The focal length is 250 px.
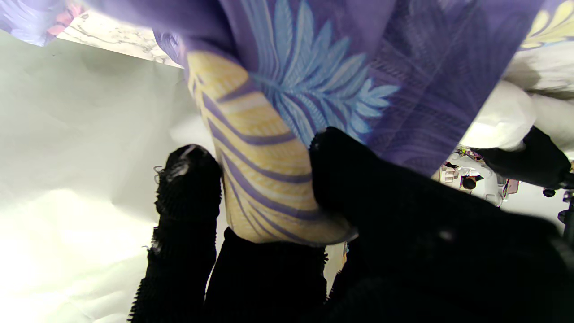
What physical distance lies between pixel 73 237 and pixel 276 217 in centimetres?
54.9

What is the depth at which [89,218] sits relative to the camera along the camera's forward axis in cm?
47.2

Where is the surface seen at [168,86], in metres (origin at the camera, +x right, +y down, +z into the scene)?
(-0.276, -0.189, 0.598)

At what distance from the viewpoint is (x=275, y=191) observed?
8.6 cm

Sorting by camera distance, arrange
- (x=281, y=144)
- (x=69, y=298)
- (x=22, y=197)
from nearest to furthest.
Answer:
(x=281, y=144)
(x=22, y=197)
(x=69, y=298)

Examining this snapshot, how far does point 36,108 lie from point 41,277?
29.9 cm

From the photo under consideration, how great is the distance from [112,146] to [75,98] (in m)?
0.104

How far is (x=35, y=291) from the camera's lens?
430 millimetres

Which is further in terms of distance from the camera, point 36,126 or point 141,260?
point 141,260

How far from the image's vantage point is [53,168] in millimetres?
416

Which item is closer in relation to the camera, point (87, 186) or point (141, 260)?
point (87, 186)

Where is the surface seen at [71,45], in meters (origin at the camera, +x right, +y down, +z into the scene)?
(-0.372, -0.210, 0.429)

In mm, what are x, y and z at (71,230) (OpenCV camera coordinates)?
(-391, 124, 453)

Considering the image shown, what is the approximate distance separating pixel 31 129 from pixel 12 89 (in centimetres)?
6.7

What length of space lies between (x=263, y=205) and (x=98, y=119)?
1.705 ft

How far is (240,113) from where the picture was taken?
8.3 centimetres

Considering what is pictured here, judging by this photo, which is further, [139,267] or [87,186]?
[139,267]

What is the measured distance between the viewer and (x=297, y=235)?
0.090 metres

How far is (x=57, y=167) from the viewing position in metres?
0.420

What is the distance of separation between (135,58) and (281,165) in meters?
0.570

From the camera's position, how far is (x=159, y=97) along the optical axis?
580 mm

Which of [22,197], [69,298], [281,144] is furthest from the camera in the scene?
[69,298]

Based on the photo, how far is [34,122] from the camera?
400 millimetres
